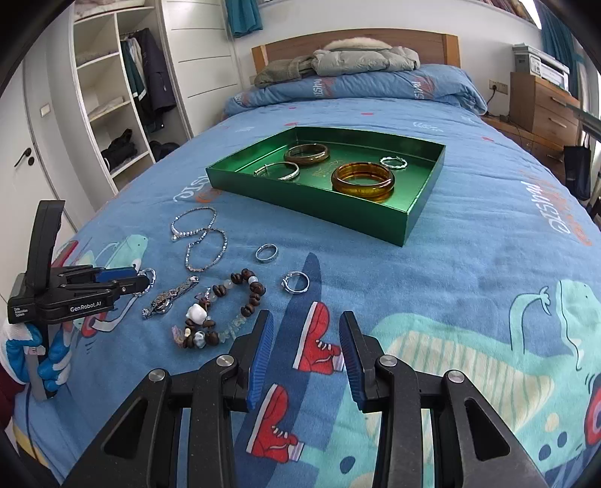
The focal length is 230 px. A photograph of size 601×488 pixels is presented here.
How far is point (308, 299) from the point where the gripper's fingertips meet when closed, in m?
0.035

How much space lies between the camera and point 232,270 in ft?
0.652

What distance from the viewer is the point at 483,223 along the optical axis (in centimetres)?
18.9

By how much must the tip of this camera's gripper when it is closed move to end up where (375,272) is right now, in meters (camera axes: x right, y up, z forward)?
(0.052, 0.024, 0.041)

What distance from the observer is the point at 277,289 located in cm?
17.5

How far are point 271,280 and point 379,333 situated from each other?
0.092 m

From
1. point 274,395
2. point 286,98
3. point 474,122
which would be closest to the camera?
point 274,395

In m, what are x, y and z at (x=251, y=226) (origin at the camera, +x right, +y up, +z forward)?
(-0.058, 0.031, 0.239)

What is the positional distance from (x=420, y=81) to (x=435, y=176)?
3.644 ft

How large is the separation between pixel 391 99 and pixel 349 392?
124.6 cm

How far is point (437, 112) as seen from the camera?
67.5 cm

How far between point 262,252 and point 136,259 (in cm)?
19.3

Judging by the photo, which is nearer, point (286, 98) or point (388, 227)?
point (388, 227)

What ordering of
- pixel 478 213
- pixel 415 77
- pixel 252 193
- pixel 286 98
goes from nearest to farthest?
pixel 478 213 < pixel 252 193 < pixel 415 77 < pixel 286 98

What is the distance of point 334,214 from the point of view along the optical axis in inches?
8.34

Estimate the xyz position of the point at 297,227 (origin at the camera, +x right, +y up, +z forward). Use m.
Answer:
(-0.008, 0.028, 0.223)

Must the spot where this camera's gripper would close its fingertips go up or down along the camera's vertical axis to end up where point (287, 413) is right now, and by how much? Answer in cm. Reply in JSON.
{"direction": "down", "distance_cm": 5.5}

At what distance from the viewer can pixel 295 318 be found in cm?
15.6

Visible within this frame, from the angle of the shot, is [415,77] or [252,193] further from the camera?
[415,77]

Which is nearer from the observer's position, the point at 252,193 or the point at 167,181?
the point at 252,193

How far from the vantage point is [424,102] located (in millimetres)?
850

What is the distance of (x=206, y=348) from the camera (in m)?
0.150

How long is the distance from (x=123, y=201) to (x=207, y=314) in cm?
54.4

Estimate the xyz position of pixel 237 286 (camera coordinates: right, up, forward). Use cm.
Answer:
(-5.7, -2.5, 18.4)

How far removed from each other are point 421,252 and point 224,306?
165 mm

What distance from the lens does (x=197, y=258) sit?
22.2 centimetres

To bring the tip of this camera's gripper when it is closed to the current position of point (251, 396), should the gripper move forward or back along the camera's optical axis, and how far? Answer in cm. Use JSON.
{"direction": "back", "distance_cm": 6.3}
